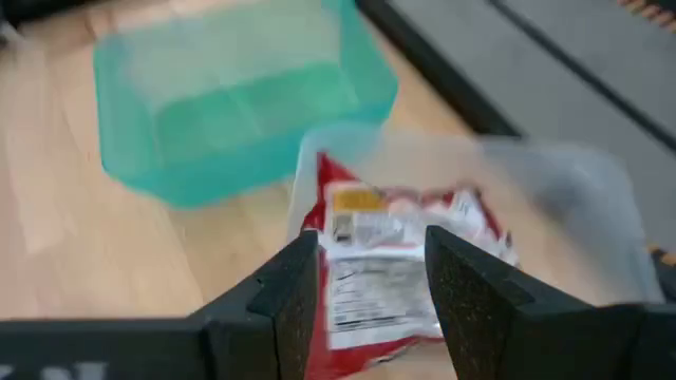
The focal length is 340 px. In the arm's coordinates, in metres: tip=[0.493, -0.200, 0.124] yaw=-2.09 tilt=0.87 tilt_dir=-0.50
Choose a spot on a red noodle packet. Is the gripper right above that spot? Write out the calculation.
Red noodle packet: pixel (386, 268)
Going straight down, the gripper lands at: (363, 294)
Offset right in the picture: about 0.011 m
Offset up in the picture: about 0.012 m
Picture right, in the arm's axes = (cos(yaw), sin(yaw)) = (cos(-2.09), sin(-2.09)) = (-0.496, -0.868)
Picture up, in the arm's axes = (-sin(yaw), cos(yaw)) = (0.868, -0.496)
Move = offset right * picture right + offset up * picture up = 0.011 * (-0.496, -0.868) + 0.012 * (0.868, -0.496) = (0.005, -0.015) m
Target = tip + move = (0.493, -0.200) + (0.005, -0.015) = (0.498, -0.215) m
Distance to move = sqrt(0.005^2 + (-0.015)^2) = 0.016 m
Lined up (within 0.02 m)? 0.016 < 0.02, so yes
